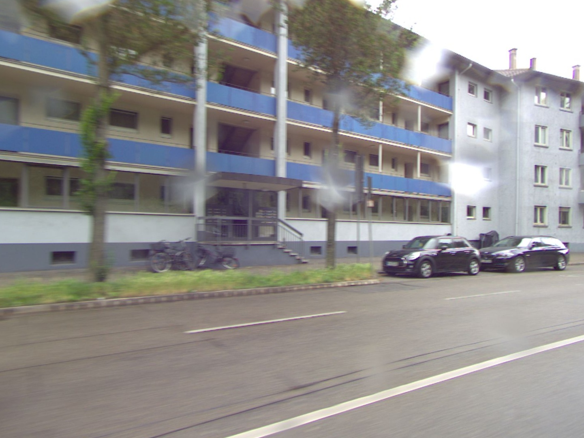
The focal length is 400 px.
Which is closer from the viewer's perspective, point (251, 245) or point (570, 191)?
point (251, 245)

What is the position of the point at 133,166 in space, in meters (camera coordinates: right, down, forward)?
(-5.53, -1.77, 13.60)

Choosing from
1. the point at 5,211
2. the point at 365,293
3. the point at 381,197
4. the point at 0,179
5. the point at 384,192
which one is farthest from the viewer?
the point at 381,197

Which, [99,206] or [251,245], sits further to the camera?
[251,245]

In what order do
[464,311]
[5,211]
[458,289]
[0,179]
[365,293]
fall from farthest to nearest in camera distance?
[0,179] > [5,211] > [458,289] > [365,293] > [464,311]

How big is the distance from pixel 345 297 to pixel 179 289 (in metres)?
3.83

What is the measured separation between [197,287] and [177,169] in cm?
640

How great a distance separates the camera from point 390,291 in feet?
32.2

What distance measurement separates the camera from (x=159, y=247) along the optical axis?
1261 cm

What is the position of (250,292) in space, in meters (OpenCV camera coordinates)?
(-1.03, 1.73, 9.73)

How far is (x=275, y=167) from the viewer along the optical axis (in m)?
17.3

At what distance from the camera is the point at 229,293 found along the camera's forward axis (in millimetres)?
9425

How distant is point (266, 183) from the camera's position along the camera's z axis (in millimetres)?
16000

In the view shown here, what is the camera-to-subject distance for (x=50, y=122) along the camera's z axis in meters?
13.2

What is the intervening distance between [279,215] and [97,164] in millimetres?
9528

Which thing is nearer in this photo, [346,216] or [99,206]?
[99,206]

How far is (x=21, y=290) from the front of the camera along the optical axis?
7.59 meters

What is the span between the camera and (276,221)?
56.8 feet

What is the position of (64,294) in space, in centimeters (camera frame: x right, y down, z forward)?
(-460, 147, 779)

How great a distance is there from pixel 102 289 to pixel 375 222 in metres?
15.8

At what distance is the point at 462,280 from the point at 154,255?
940 centimetres

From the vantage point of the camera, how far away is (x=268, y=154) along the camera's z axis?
742 inches

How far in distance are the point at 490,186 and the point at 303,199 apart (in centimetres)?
1605
